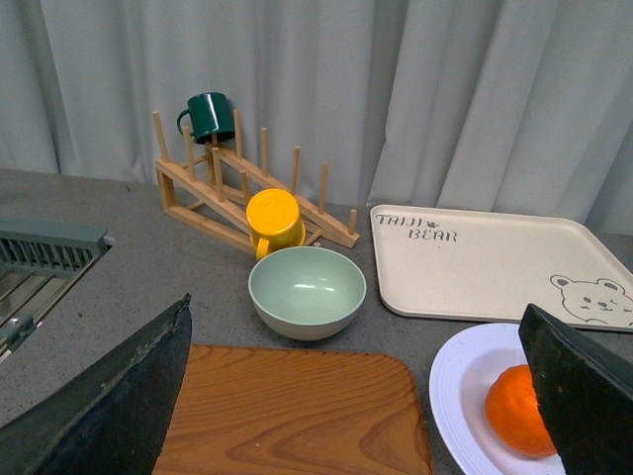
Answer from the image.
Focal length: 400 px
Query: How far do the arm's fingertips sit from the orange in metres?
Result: 0.321 m
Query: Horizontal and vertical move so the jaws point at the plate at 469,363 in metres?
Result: right: 0.153 m, down: 0.252 m
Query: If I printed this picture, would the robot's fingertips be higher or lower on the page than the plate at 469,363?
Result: higher
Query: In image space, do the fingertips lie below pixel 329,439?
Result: no
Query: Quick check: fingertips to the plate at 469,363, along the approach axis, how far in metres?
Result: 0.218 m
